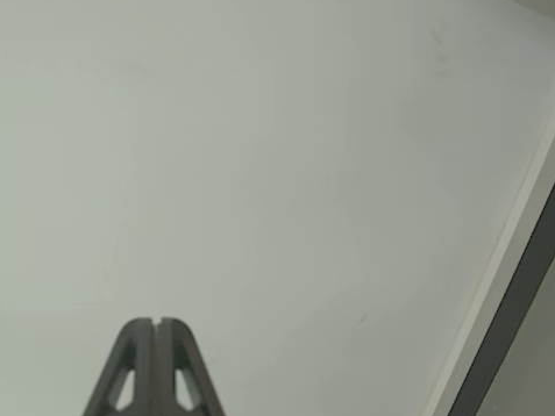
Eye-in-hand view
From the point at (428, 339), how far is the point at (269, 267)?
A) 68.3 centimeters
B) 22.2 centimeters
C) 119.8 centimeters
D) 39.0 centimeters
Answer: B
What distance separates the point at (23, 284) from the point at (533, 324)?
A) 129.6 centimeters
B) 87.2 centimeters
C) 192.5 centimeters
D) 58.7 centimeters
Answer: D
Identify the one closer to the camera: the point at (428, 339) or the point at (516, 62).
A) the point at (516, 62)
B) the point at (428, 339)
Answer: A
